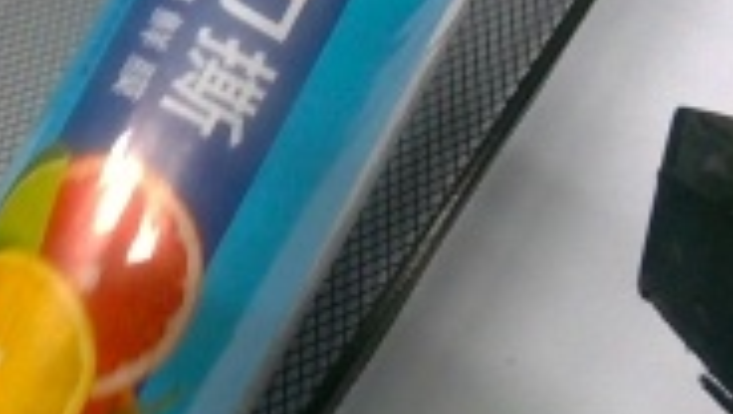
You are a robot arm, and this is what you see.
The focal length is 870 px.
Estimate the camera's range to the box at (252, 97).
5.2 inches.

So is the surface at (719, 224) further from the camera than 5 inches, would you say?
Nope.

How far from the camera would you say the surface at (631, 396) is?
8.7 inches.

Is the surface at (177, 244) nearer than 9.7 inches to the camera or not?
Yep.

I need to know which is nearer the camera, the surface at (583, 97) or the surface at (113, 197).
The surface at (113, 197).

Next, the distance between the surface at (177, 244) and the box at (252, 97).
1.0 inches.

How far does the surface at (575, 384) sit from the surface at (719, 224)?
5.4 inches.

